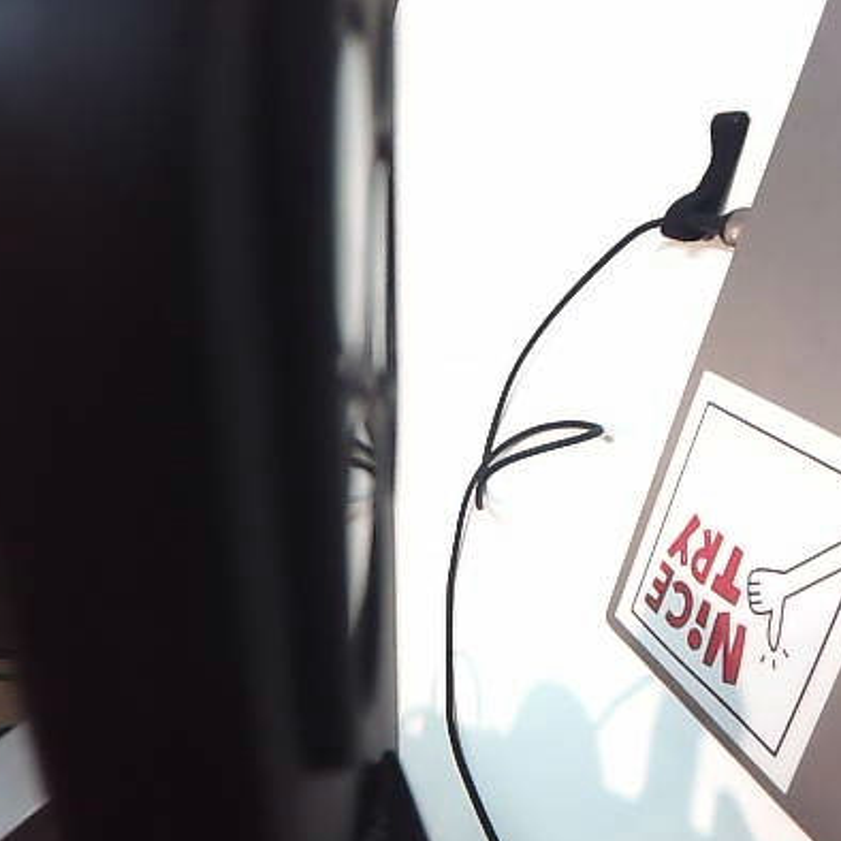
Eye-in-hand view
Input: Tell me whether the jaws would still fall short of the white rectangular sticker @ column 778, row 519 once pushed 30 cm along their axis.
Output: No
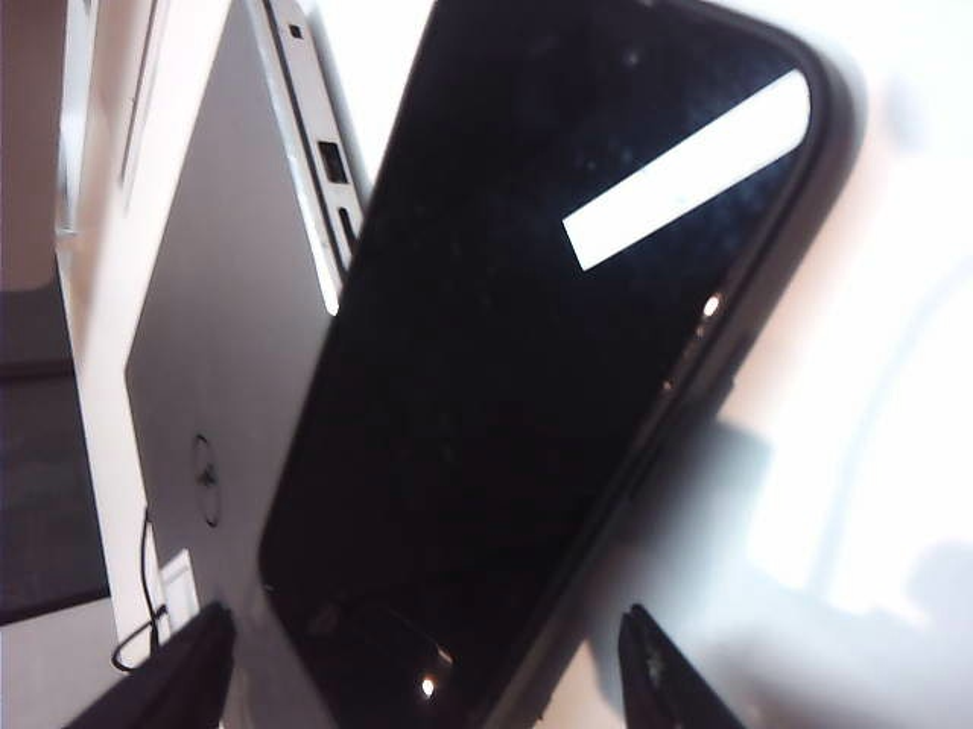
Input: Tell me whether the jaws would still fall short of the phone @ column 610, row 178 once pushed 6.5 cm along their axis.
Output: No
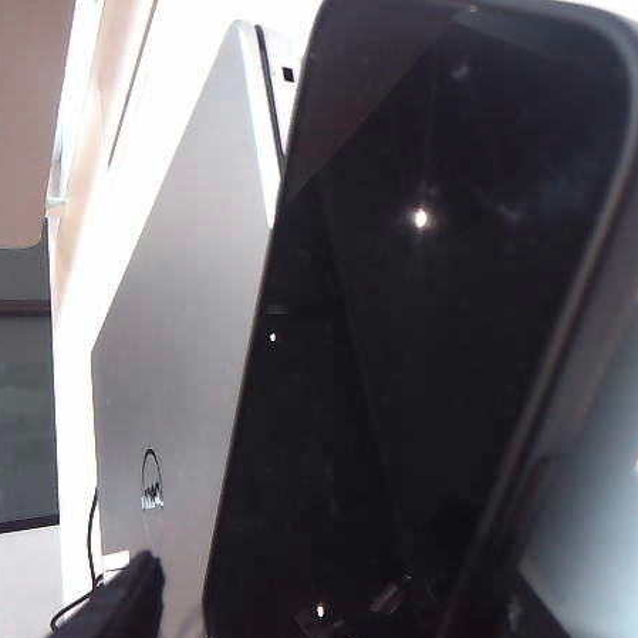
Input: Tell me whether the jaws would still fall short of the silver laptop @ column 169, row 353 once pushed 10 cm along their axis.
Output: Yes
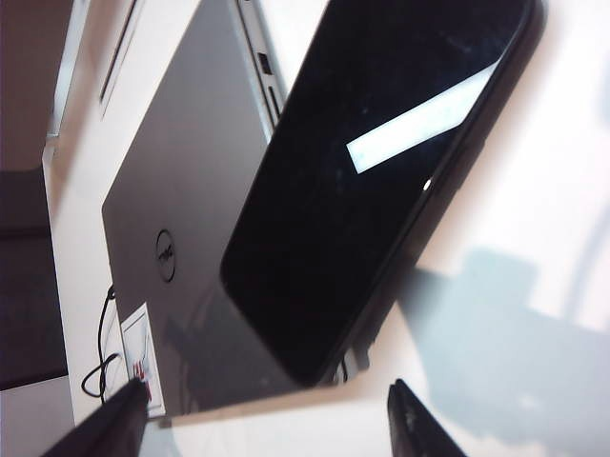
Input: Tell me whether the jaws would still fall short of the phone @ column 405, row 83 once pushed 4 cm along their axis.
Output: Yes
